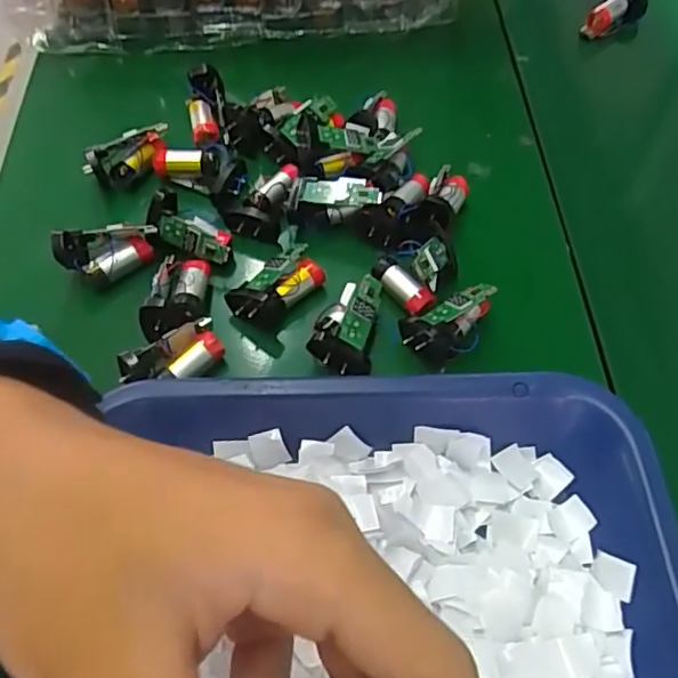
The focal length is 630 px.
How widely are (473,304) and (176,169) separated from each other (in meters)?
0.193

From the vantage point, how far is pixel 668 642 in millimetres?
238

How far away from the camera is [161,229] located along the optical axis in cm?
34.4

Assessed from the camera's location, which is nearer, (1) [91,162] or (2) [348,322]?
(2) [348,322]

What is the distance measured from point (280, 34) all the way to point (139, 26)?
9.9 centimetres

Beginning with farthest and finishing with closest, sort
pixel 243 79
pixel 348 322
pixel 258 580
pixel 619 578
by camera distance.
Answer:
pixel 243 79 > pixel 348 322 > pixel 619 578 > pixel 258 580

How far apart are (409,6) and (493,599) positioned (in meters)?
0.393

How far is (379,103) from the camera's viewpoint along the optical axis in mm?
409

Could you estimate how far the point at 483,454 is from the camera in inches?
11.49

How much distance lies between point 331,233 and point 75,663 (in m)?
0.284

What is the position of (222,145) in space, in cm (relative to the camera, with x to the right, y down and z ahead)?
(-7.3, -12.0, 39.2)

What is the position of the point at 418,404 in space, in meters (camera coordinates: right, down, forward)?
(0.036, 0.030, 0.285)

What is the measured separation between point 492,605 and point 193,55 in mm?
411

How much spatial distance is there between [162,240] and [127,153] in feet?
0.248

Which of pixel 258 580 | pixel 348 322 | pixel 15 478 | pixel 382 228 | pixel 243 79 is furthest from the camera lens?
pixel 243 79

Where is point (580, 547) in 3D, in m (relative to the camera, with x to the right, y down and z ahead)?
(0.104, 0.090, 0.273)

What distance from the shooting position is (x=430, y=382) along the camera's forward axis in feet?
0.934

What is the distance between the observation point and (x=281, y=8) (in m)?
0.435

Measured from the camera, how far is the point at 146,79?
0.477 metres

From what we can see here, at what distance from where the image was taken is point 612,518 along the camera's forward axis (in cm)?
26.6

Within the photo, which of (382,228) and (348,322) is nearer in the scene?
(348,322)

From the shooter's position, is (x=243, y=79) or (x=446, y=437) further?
(x=243, y=79)

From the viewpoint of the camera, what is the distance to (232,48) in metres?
0.464
